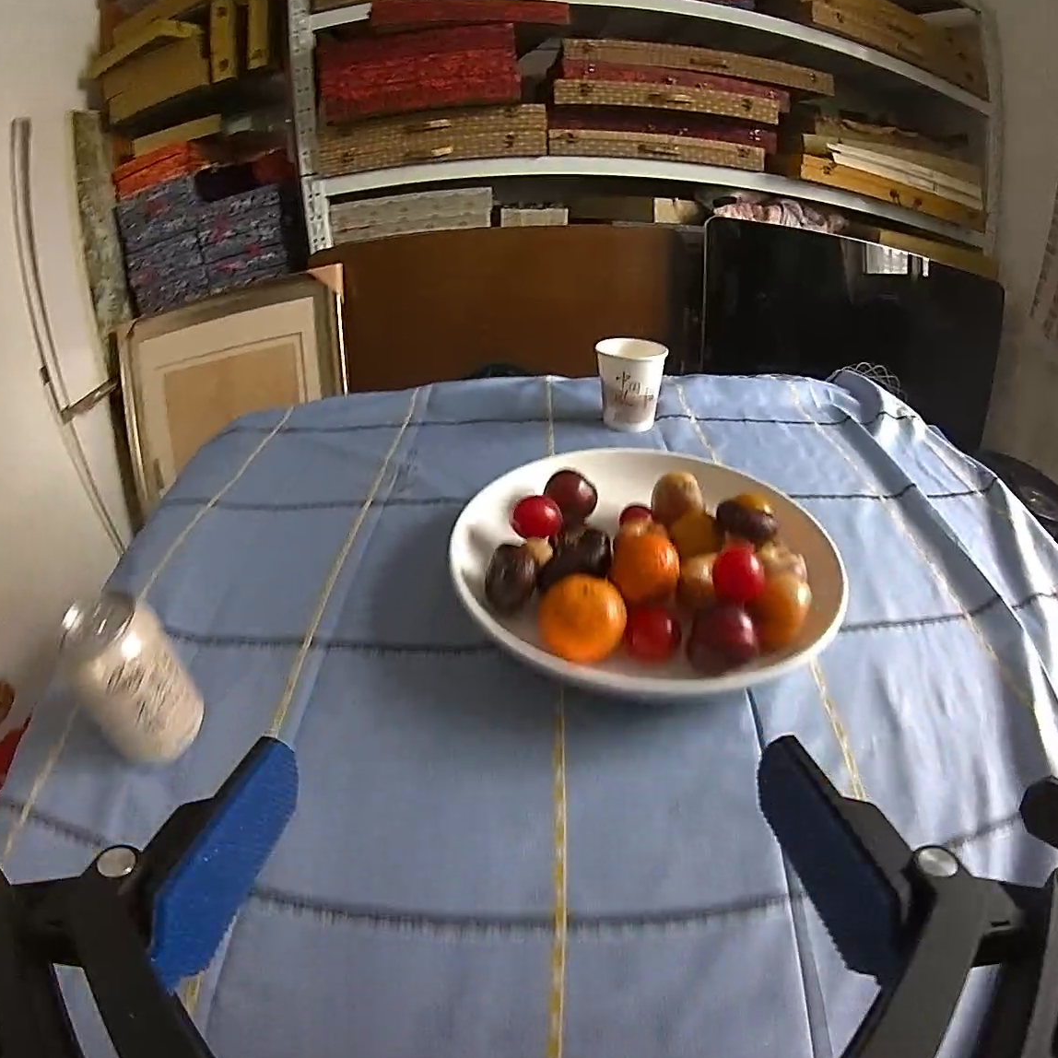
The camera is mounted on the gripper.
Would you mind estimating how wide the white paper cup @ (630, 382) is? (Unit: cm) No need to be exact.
Something like 6 cm.
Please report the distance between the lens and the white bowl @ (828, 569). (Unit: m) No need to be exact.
Estimated at 0.34 m.
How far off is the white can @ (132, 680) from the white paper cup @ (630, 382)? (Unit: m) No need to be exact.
Best guess: 0.49 m.
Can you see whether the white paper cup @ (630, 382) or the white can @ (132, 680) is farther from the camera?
Probably the white paper cup.
